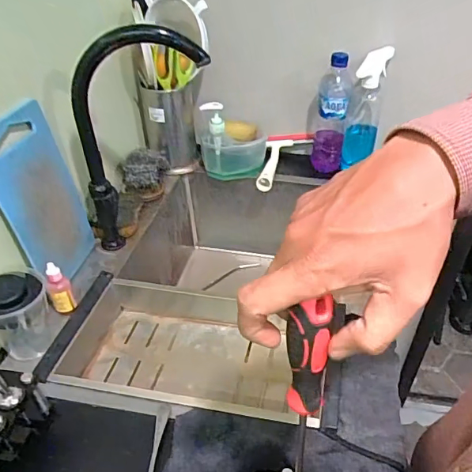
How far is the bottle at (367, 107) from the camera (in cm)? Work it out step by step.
Endpoints: (378, 48), (353, 165)
Actual span ≈ 24.3 cm
Span in the image = √((378 - 353)² + (165 - 48)²) = 120 px
Focal length ≈ 440 px
Depth = focal length × actual span / span in the image = 440 × 24.3 / 120 = 89.1 cm
